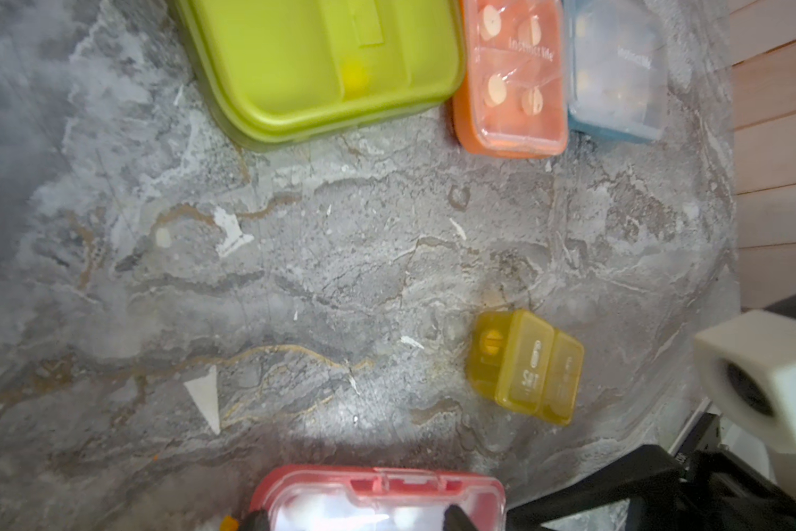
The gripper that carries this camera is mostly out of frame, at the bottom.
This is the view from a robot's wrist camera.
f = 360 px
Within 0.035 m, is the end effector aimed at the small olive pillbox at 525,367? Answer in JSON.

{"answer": false}

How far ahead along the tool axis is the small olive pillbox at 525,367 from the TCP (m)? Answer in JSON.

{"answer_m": 0.068}

